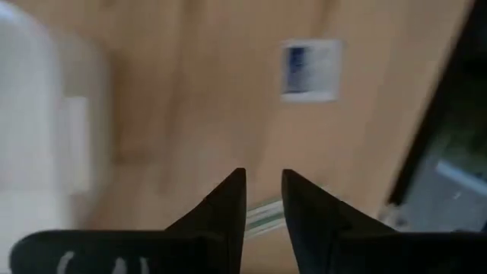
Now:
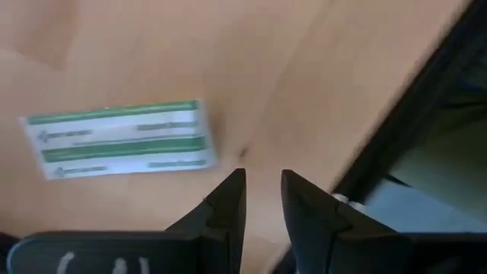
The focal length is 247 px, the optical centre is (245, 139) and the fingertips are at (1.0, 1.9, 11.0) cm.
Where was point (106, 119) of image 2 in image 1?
[276, 203]
